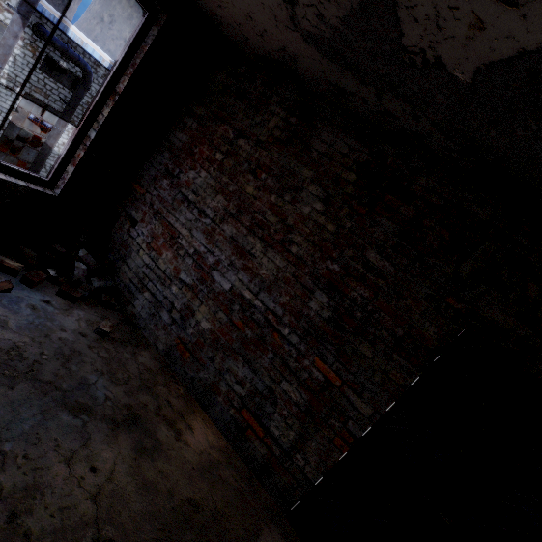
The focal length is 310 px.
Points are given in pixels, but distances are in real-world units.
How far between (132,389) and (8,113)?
23099mm

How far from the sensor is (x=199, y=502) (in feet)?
7.59

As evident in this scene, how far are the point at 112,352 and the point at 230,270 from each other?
1405 millimetres

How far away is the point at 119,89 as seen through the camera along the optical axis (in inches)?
123

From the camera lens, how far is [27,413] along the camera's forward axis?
1.98 m

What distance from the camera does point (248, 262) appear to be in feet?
10.4

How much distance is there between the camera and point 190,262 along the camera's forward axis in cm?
341

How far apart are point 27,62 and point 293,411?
77.8 ft

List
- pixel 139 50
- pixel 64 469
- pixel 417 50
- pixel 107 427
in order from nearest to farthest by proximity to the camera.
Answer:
pixel 417 50
pixel 64 469
pixel 107 427
pixel 139 50

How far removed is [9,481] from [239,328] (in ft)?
6.33

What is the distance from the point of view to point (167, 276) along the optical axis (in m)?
3.51

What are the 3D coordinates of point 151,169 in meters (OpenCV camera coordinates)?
(-1.51, -1.27, 3.78)

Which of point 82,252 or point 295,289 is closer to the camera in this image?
point 295,289

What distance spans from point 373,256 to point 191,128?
101 inches

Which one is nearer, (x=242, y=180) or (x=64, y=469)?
(x=64, y=469)

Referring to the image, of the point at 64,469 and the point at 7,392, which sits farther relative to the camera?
the point at 7,392

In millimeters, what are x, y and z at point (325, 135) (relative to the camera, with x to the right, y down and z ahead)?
(520, -1314, 3001)

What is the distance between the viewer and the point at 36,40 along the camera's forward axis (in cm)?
1635

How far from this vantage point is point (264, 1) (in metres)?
2.27

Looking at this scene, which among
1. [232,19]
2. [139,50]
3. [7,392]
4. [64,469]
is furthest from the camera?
[139,50]

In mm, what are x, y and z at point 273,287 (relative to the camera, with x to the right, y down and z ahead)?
(23, 158, 3029)

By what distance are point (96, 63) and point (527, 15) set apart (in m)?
25.0

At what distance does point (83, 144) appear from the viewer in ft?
10.6
